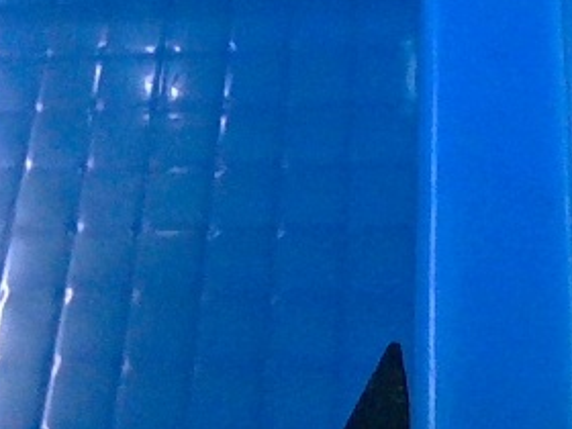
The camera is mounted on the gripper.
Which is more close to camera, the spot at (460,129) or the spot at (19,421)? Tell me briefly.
The spot at (460,129) is closer to the camera.
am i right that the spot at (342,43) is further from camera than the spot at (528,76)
Yes
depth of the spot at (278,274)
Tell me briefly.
Approximately 25.1 cm.
